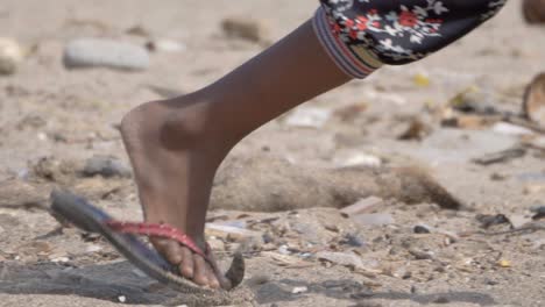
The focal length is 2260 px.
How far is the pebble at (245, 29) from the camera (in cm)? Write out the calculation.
Opposite edges: (220, 23), (269, 34)
Physical size ≈ 30.4 cm
Apparent size = sqrt((269 - 220)^2 + (34 - 23)^2) = 50 px
Distance = focal length * physical size / apparent size = 2260 * 30.4 / 50 = 1374.1 cm
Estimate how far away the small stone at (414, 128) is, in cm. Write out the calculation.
Opposite edges: (397, 138), (432, 128)
Physical size ≈ 14.7 cm
Apparent size = sqrt((432 - 397)^2 + (138 - 128)^2) = 36 px
Distance = focal length * physical size / apparent size = 2260 * 14.7 / 36 = 922.8 cm
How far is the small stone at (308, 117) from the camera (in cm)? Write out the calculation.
Opposite edges: (288, 115), (329, 117)
Physical size ≈ 18.2 cm
Apparent size = sqrt((329 - 288)^2 + (117 - 115)^2) = 41 px
Distance = focal length * physical size / apparent size = 2260 * 18.2 / 41 = 1003.2 cm
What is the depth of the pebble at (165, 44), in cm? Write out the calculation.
Opposite edges: (145, 45), (185, 45)
Physical size ≈ 22.9 cm
Apparent size = 185 - 145 = 40 px
Distance = focal length * physical size / apparent size = 2260 * 22.9 / 40 = 1293.8 cm
